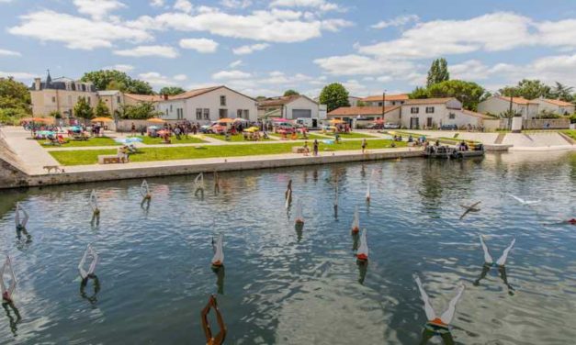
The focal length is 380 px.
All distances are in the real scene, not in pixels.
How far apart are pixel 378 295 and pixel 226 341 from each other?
17.2 ft

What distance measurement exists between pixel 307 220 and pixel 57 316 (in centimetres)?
1270

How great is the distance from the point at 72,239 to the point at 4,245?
2.79 m

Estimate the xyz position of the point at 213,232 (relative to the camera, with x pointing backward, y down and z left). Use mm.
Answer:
(-19078, 3026, 3742)

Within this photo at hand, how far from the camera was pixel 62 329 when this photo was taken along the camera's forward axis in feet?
35.1

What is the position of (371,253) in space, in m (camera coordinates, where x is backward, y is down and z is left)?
(-16.12, 3.46, -3.55)

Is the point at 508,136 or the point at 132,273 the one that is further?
the point at 508,136

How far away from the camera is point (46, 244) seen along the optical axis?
1722cm

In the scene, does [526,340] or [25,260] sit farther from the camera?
[25,260]

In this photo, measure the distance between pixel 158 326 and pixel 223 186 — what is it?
20.8 meters

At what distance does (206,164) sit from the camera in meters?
37.6

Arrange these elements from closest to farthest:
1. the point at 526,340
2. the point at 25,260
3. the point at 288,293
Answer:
the point at 526,340 < the point at 288,293 < the point at 25,260

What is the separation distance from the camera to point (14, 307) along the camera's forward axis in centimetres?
1184

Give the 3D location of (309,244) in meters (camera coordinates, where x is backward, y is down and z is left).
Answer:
(-17.31, 3.29, -0.96)

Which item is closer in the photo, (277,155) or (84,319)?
(84,319)

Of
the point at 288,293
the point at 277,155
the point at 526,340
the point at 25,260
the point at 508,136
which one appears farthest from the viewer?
the point at 508,136

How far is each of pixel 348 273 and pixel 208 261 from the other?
5620mm

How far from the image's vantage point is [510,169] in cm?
4212

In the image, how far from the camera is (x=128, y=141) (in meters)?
41.8

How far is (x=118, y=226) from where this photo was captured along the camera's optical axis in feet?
66.1

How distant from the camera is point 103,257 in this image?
15836mm

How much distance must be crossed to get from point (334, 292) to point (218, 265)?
4697 mm

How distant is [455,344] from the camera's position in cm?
1008
